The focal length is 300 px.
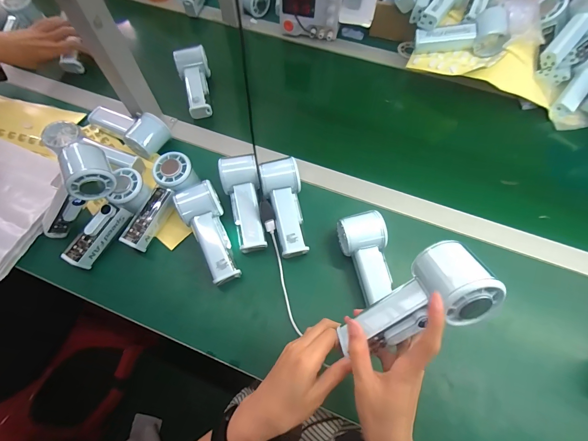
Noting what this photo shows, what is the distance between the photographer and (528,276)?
1.523 feet

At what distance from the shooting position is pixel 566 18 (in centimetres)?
56.8

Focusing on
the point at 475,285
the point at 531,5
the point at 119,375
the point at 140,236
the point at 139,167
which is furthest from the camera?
the point at 119,375

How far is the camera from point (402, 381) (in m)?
0.25

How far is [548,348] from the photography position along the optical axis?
0.39m

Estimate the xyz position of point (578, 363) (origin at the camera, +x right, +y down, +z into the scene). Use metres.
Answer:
(0.375, 0.188, 0.390)

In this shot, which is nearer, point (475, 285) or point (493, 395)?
point (475, 285)

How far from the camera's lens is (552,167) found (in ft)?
2.16

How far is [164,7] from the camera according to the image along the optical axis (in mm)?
774

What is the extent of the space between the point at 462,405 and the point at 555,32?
2.298 feet

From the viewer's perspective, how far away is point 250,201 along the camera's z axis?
444 mm

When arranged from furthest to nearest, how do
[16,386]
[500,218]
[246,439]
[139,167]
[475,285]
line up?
1. [500,218]
2. [16,386]
3. [139,167]
4. [246,439]
5. [475,285]

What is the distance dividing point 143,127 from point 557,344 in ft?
2.28

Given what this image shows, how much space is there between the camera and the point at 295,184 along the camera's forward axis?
45.0cm

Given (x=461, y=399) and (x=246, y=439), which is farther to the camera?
(x=461, y=399)

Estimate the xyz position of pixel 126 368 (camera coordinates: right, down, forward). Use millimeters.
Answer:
(-535, 473, 942)

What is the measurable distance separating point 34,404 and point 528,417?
1018 mm

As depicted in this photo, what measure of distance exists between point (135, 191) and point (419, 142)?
627mm

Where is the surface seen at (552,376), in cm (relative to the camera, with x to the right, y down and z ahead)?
(33.3, 20.0, 38.2)

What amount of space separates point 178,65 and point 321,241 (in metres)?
0.45

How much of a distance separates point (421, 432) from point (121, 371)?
929 millimetres

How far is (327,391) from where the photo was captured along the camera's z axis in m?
0.29

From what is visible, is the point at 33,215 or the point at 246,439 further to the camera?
the point at 33,215
